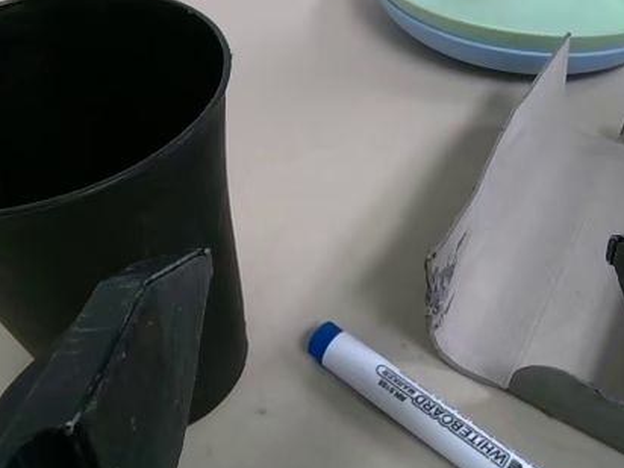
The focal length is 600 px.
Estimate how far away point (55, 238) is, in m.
0.107
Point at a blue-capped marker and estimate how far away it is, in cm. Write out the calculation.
Location: (488, 462)
Endpoints: (445, 456), (470, 420)
Size in the image = sqrt((470 - 445)^2 + (456 - 420)^2) = 44 px
Actual size ≈ 1.3 cm
Distance from the camera = focal length * actual size / size in the image = 600 * 1.3 / 44 = 17.7 cm
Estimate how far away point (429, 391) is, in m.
0.205
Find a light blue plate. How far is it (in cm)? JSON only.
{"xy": [477, 53], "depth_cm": 31.6}
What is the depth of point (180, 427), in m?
0.086
